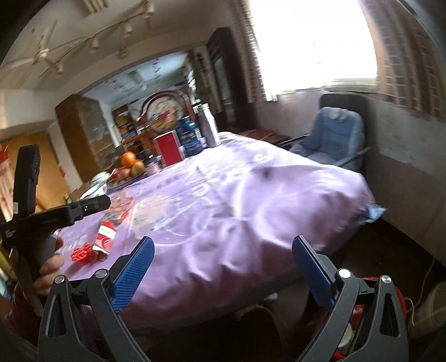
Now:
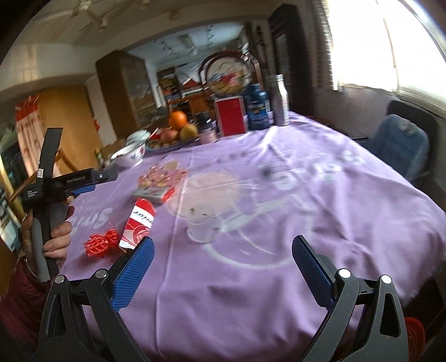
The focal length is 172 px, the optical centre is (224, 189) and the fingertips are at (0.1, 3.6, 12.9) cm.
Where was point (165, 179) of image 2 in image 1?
[120, 205]
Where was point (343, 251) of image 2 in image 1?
[228, 224]
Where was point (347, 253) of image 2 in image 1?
[231, 225]
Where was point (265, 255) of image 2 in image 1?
[179, 237]
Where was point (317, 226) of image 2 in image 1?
[216, 213]
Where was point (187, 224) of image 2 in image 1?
[135, 231]
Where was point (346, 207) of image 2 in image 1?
[241, 196]
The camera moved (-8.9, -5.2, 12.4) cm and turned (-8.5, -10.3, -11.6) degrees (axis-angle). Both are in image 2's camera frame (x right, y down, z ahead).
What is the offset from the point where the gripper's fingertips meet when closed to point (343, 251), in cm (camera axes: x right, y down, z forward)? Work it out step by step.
Match in image 1: (228, 224)
Lens distortion: too large to triangulate
Depth: about 15.7 cm
Right of the camera: about 14.1 cm
Down from the camera: about 7.3 cm
Offset = (right, down, depth) - fingertips = (14.1, 7.3, 15.7) - (0.1, 3.6, 12.9) = (14.0, 3.7, 2.8) cm
Between the fingers? no
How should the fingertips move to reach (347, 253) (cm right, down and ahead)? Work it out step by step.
Match in image 1: (231, 225)
Lens distortion: too large to triangulate
Depth: about 15.2 cm
Right of the camera: about 14.4 cm
Down from the camera: about 7.4 cm
Offset = (right, down, depth) - fingertips = (14.4, 7.4, 15.2) - (0.1, 3.6, 12.9) = (14.3, 3.8, 2.3) cm
Between the fingers? no
